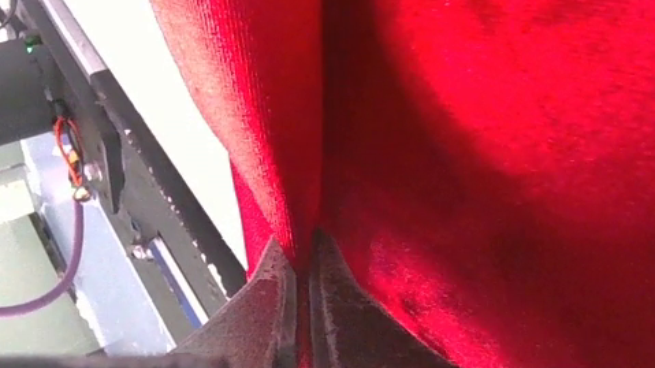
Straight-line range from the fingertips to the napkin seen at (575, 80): 8.2 cm.
